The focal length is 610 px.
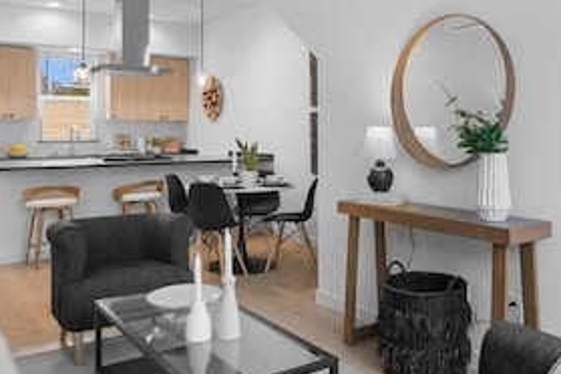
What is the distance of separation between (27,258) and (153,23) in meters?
3.64

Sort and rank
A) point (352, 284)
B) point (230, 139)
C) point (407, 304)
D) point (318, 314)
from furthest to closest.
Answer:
point (230, 139)
point (318, 314)
point (352, 284)
point (407, 304)

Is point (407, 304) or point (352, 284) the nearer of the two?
point (407, 304)

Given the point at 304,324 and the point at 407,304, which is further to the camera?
the point at 304,324

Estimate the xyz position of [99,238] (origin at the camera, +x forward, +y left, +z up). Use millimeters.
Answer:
(3504, 1009, -292)

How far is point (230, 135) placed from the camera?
25.6ft

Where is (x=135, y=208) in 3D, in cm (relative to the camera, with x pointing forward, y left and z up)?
(644, 148, -23)

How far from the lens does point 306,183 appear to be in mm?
6477

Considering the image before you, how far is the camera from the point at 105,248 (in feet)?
11.6

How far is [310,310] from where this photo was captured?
423 cm

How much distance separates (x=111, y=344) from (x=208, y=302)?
1.12 metres

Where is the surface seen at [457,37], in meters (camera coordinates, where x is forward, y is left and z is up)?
(3.17, -0.93, 0.78)

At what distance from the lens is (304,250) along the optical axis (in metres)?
6.12

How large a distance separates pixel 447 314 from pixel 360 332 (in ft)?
2.68

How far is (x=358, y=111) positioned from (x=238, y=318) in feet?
6.42

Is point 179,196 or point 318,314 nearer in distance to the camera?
point 318,314

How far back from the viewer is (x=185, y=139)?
885cm

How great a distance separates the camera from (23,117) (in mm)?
7762

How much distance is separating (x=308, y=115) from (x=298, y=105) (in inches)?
7.8

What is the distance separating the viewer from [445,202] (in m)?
3.38

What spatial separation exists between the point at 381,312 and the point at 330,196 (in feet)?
4.41

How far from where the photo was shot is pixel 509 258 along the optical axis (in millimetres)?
2990

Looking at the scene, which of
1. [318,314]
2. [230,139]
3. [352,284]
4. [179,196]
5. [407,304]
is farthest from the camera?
[230,139]
